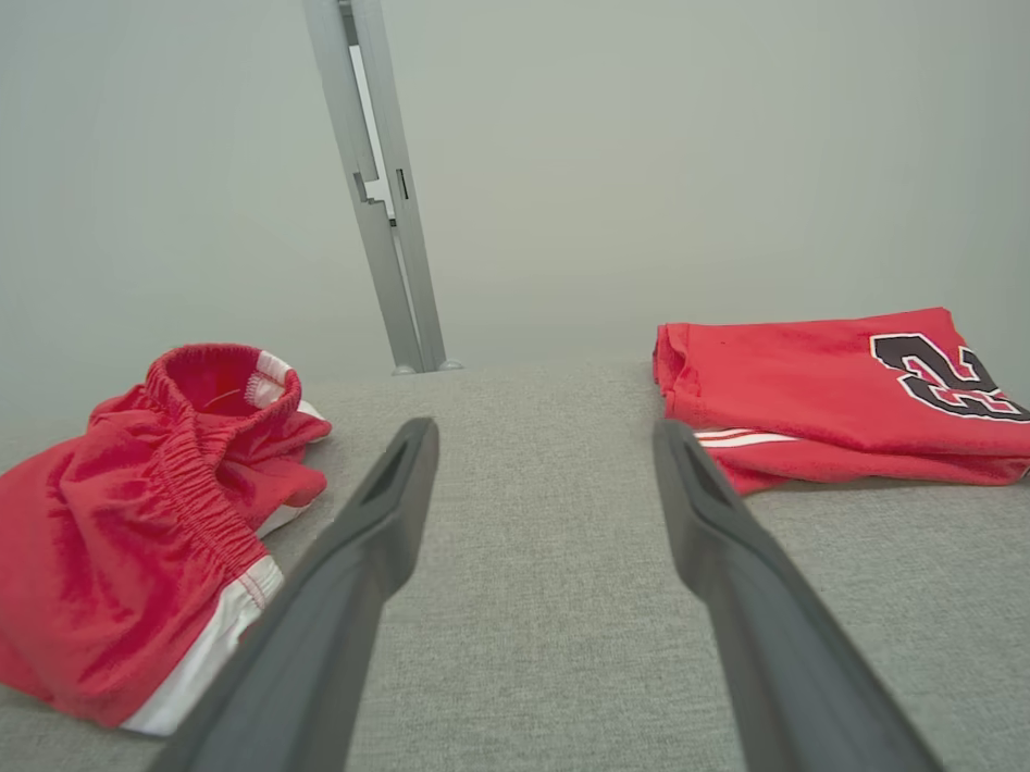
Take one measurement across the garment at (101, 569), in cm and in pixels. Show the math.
True size: about 18.8 cm
Opposite edges: (16, 689), (258, 349)
Size in pixels = sqrt((258 - 16)^2 + (689 - 349)^2) = 417 px
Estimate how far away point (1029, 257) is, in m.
0.72
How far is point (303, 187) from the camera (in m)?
0.66
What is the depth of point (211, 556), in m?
0.23
